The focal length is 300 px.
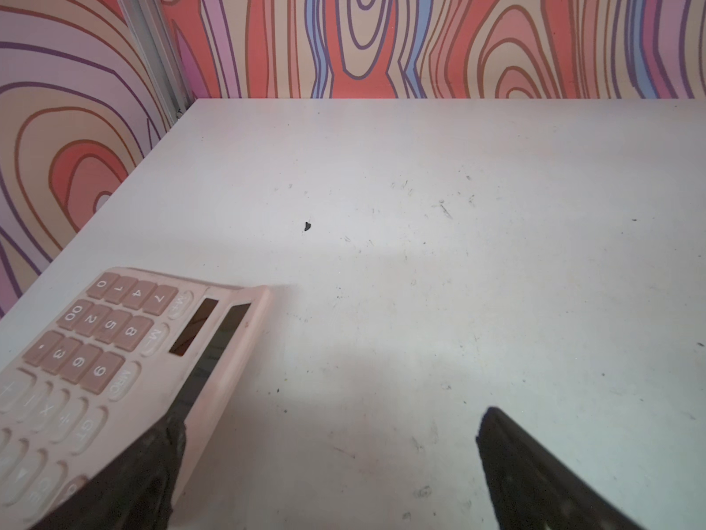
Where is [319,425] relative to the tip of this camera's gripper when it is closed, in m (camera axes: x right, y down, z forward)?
(-0.009, 0.026, 0.055)

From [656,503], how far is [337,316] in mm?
160

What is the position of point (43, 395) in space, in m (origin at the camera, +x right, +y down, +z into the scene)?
(-0.154, 0.061, 0.135)

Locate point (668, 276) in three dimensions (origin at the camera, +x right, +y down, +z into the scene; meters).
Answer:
(0.207, 0.007, 0.212)

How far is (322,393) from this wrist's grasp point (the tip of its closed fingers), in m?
0.07

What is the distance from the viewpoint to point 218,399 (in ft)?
0.38

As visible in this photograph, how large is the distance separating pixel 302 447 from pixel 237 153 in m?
0.28

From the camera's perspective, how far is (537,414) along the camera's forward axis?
0.514ft

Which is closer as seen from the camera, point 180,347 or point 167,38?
point 180,347

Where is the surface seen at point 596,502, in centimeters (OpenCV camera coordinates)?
(4.9, 4.5, 6.5)

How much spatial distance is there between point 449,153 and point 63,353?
0.34 metres

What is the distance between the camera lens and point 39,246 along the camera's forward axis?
0.26 m

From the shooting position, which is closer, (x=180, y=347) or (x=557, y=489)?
(x=557, y=489)

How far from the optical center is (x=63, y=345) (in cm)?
15.3

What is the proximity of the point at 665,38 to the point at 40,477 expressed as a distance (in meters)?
0.65

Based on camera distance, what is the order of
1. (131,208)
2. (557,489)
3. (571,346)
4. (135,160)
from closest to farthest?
(557,489) → (571,346) → (131,208) → (135,160)

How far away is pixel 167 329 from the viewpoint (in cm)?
15.3

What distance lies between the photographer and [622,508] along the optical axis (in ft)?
0.44

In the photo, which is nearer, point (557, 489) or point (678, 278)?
point (557, 489)

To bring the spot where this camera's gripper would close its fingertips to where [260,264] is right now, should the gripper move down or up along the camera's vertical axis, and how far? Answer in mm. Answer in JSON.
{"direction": "up", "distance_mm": 50}

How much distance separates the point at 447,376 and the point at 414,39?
1.272ft

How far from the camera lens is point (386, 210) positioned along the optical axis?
25.1 centimetres

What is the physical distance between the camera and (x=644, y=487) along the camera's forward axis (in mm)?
140

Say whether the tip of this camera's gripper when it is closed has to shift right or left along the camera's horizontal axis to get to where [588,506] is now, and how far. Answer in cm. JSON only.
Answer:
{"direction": "right", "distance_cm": 5.5}

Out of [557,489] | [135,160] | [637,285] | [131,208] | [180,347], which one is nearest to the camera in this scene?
[557,489]

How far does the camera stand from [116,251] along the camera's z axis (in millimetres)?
220

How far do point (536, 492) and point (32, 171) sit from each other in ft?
1.33
